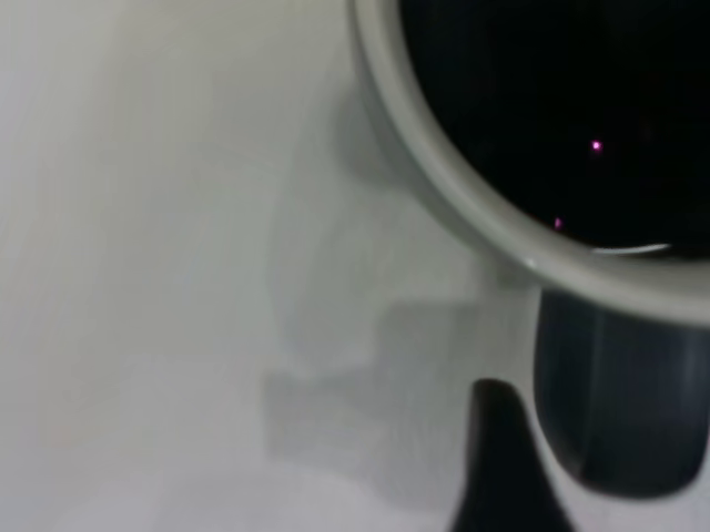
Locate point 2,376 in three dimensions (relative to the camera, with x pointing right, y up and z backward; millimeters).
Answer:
(-109, -31, -208)

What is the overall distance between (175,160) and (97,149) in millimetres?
22

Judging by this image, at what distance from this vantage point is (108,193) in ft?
0.637

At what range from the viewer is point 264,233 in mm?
192

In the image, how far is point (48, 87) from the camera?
19.3 cm

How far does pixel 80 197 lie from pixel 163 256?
29 millimetres

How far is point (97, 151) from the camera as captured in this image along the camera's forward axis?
19.3 centimetres

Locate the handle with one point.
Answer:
(620, 411)

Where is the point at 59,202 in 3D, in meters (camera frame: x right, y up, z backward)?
(-0.087, 0.021, -0.197)

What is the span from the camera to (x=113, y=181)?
193 millimetres

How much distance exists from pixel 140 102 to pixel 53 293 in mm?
61

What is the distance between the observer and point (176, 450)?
20.3cm

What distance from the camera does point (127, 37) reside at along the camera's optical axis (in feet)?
0.633

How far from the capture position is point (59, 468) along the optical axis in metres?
0.210
